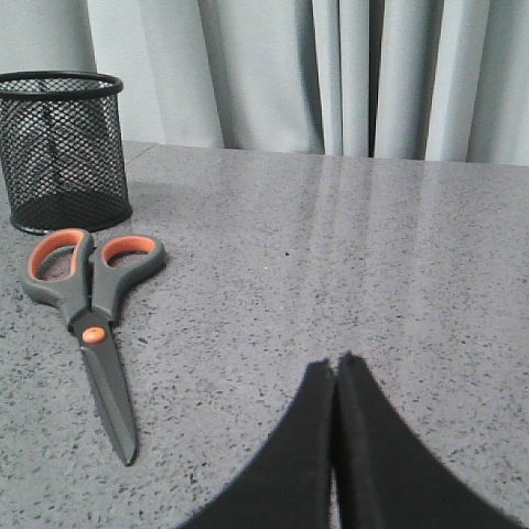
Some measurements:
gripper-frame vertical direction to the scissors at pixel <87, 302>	down
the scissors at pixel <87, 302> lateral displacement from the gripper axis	0.129 metres to the left
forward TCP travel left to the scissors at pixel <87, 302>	0.159 metres
